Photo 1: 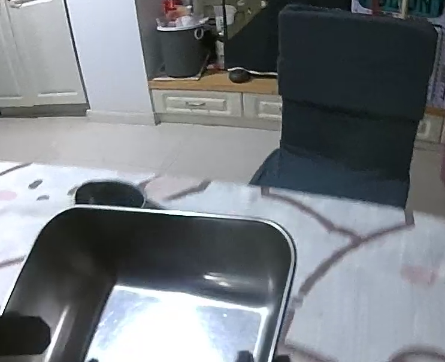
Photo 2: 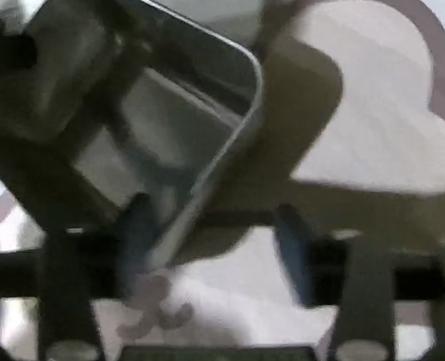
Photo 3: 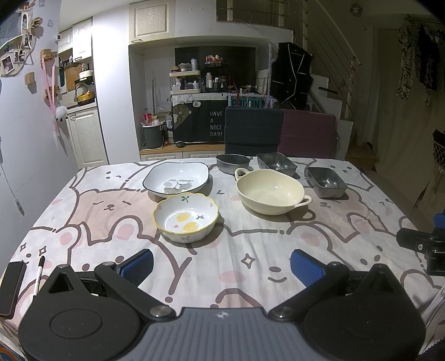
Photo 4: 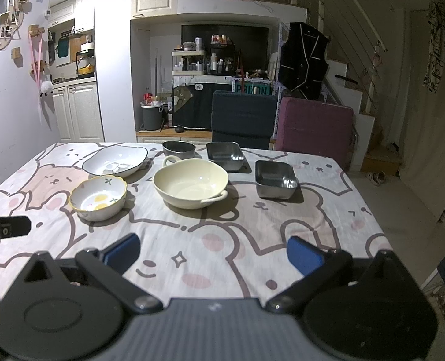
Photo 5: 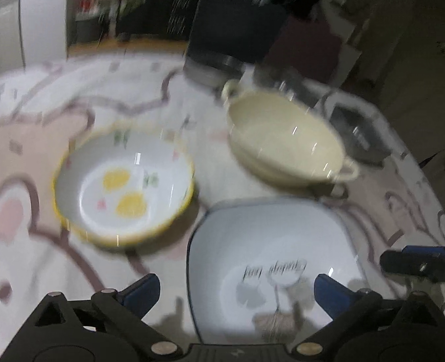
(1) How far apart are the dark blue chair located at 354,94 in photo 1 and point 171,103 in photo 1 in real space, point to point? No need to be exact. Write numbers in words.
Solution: One hundred thirty-eight centimetres.
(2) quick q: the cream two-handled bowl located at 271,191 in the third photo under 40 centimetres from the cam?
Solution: No.
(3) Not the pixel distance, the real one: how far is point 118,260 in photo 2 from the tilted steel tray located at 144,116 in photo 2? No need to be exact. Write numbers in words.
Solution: Fourteen centimetres.
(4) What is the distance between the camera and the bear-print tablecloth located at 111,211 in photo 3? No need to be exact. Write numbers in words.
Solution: Fifty-one centimetres.
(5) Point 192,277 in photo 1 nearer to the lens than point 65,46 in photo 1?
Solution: Yes.
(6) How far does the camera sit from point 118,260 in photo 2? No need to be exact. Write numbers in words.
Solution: Nine centimetres.
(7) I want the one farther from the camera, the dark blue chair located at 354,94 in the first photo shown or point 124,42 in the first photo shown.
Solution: Point 124,42 in the first photo shown.
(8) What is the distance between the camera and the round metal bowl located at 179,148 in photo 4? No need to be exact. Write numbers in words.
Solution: Sixty-nine centimetres.
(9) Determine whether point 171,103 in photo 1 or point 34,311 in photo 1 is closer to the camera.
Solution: Point 34,311 in photo 1.
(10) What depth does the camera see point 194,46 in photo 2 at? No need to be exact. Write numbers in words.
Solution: Nineteen centimetres.
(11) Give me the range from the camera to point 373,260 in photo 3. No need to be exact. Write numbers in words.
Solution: Thirty-seven centimetres.
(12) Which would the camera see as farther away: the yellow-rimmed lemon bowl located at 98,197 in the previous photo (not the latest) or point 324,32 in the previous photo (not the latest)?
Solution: Point 324,32 in the previous photo (not the latest).
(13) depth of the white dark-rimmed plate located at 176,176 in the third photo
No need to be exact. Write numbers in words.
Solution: Sixty-five centimetres.
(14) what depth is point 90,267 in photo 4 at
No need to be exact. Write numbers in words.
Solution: Seven centimetres.
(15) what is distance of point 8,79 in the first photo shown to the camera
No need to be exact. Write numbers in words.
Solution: Two hundred sixty centimetres.
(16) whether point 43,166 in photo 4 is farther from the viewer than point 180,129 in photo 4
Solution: No.
